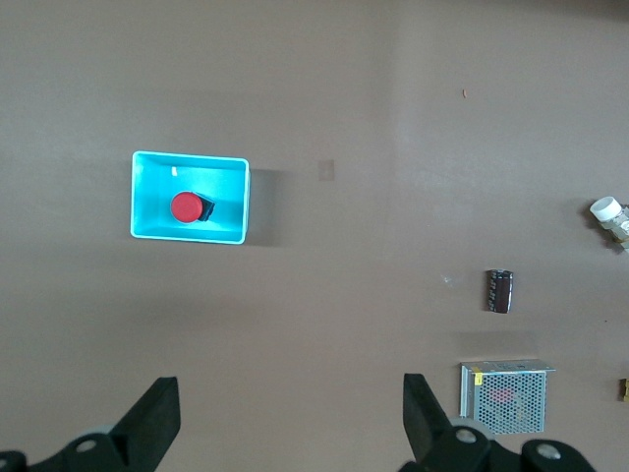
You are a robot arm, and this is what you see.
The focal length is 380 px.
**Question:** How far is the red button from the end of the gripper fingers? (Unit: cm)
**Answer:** About 35.5cm from the red button.

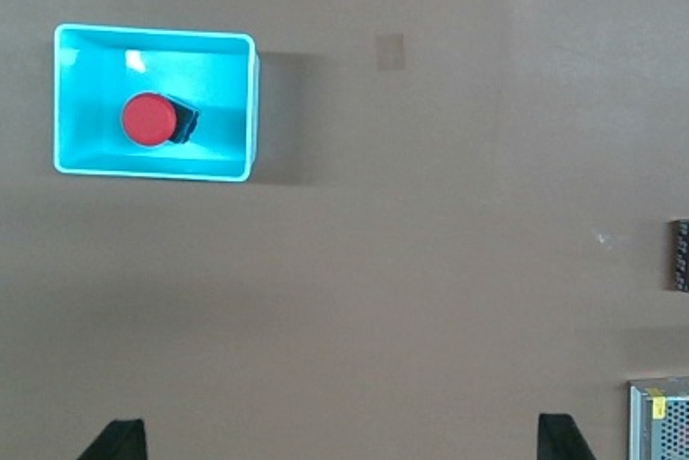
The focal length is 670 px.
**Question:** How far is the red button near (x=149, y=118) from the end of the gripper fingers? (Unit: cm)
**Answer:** About 36.6cm from the red button near (x=149, y=118).

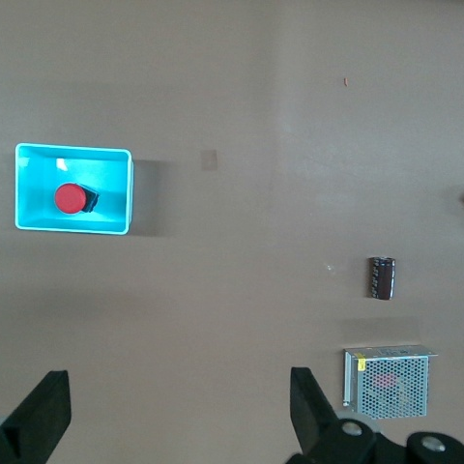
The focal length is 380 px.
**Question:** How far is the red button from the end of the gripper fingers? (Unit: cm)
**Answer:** About 35.7cm from the red button.

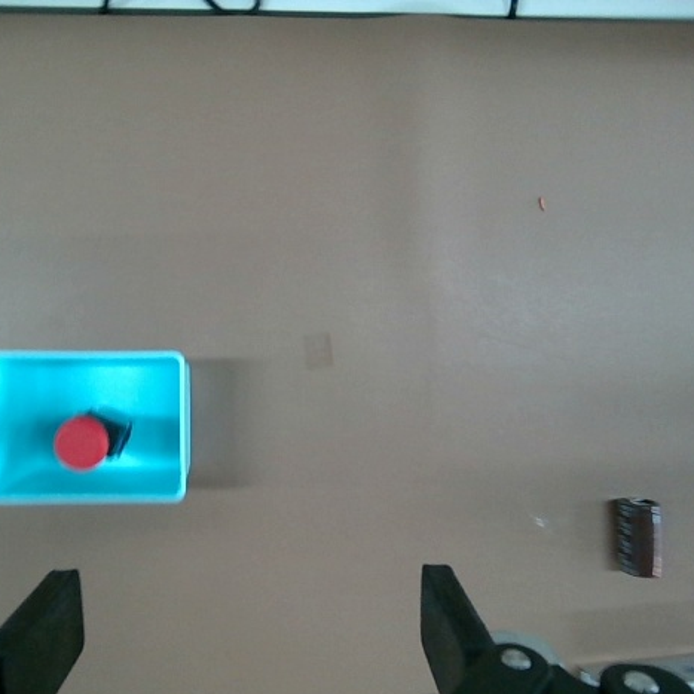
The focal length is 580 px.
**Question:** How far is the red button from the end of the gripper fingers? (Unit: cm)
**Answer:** About 27.9cm from the red button.

